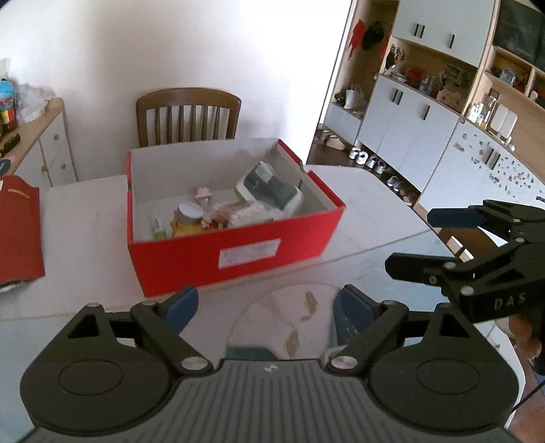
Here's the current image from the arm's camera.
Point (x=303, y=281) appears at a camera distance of thirty-seven centimetres.
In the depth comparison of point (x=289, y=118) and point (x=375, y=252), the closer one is point (x=375, y=252).
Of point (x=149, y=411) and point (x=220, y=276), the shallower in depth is point (x=149, y=411).
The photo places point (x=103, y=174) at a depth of one hundred two centimetres.
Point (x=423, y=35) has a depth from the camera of one hundred forty-four centimetres.
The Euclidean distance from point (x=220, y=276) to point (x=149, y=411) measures twenty-nine centimetres.
